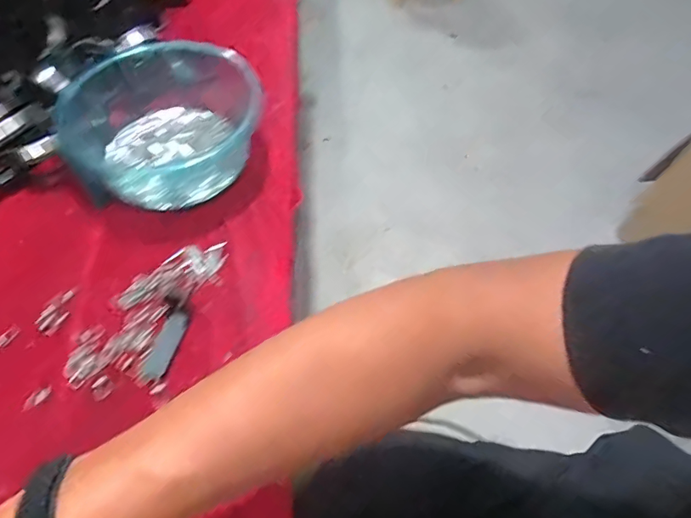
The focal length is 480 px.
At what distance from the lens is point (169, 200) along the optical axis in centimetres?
52.5

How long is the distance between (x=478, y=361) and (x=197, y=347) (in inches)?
11.10

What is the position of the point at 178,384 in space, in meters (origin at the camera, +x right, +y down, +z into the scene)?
(-0.149, 0.112, 0.418)

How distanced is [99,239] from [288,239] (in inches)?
8.14

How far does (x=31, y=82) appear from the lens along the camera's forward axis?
55.4 cm

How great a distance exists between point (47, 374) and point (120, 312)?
8.2 centimetres

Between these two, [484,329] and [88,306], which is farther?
[88,306]

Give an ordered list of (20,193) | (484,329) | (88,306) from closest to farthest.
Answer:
(484,329)
(88,306)
(20,193)

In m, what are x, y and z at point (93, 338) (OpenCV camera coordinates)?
(-0.239, 0.075, 0.438)

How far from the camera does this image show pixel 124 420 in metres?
0.402

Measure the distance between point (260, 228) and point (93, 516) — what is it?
1.113 ft

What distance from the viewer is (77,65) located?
1.886ft

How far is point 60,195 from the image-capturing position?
54.1cm

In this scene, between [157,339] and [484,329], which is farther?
[157,339]

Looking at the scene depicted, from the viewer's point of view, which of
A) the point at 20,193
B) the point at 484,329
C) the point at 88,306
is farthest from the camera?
the point at 20,193

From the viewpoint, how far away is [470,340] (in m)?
0.243

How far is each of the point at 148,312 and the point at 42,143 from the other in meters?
0.257

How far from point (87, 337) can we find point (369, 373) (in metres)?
0.324

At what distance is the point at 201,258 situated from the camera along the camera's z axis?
0.498 m

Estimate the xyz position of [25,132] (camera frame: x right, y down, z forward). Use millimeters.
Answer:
(-383, -152, 545)

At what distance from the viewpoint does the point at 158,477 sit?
8.70 inches

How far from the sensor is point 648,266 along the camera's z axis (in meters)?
0.245

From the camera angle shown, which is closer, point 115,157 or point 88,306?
point 88,306
